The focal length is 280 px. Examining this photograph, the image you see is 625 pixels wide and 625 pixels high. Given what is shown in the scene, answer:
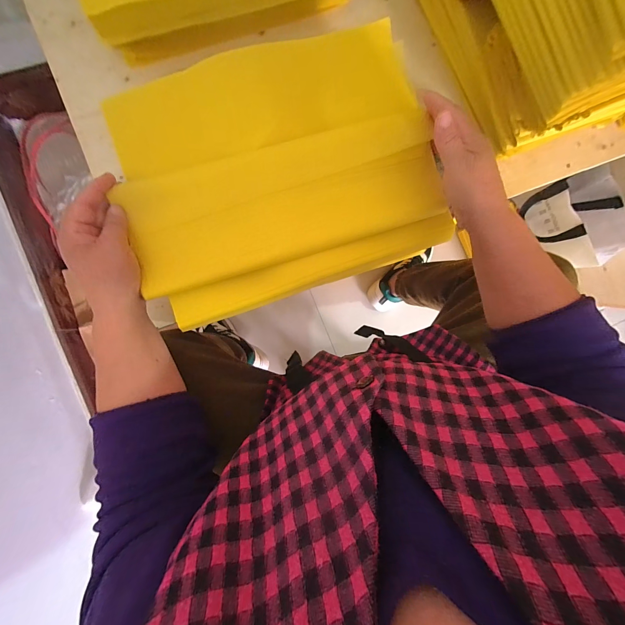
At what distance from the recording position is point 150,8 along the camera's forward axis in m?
0.352

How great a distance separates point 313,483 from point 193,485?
14.6 centimetres

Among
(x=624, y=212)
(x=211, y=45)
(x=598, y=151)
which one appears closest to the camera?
(x=211, y=45)

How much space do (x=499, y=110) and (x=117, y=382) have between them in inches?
22.88

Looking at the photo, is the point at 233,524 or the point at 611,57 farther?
the point at 611,57

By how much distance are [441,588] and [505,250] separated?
270mm

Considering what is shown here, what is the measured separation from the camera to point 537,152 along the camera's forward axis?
0.469 metres

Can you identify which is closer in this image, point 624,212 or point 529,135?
point 529,135

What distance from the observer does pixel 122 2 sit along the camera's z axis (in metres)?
0.333

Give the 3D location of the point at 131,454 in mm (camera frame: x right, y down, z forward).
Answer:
(-167, 131, 259)

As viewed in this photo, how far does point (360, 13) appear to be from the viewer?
45.5 cm

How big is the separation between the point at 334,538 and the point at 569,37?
0.467 meters

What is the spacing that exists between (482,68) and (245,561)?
0.616m

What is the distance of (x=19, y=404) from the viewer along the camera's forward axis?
1.688 ft

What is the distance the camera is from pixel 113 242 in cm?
28.8

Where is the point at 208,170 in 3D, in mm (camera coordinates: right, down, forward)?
(-119, -163, 321)

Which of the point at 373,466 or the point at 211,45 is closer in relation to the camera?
the point at 373,466

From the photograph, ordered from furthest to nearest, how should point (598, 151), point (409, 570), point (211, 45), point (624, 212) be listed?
point (624, 212), point (598, 151), point (211, 45), point (409, 570)

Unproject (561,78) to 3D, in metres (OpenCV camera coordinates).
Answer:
(0.253, -0.237, 0.285)

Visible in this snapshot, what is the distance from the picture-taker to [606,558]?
0.392 feet

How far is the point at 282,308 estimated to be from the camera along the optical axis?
0.816 metres

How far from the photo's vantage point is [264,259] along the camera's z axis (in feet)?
1.075

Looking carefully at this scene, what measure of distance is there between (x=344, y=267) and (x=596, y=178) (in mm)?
846
